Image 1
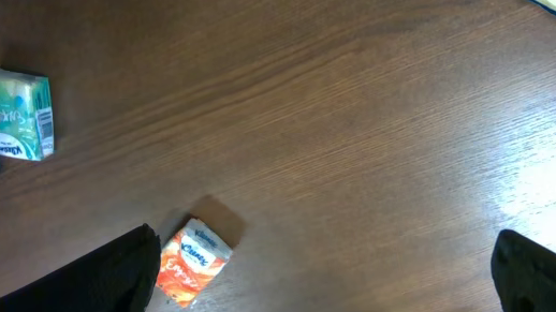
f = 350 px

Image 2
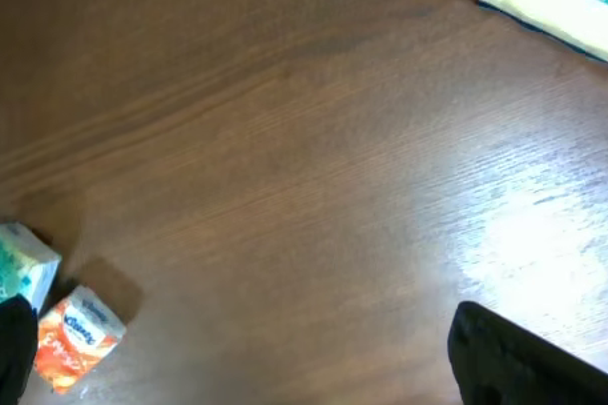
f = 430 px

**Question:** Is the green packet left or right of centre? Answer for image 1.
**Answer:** Left.

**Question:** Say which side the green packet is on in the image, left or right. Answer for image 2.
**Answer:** Left.

